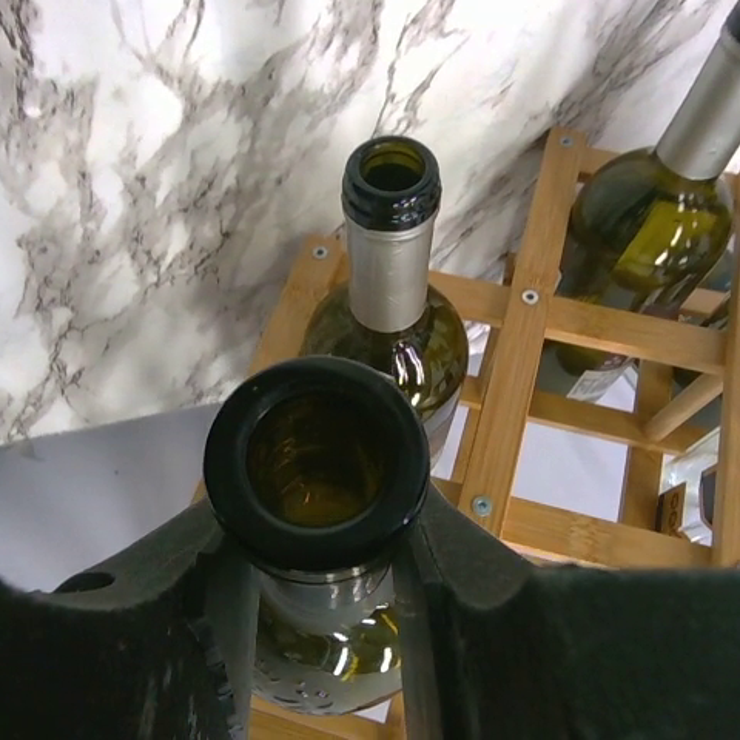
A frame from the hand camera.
<question>Pick whichever of the dark labelled bottle at [651, 219] and the wine bottle at [387, 319] is closer to the fingertips.</question>
<answer>The wine bottle</answer>
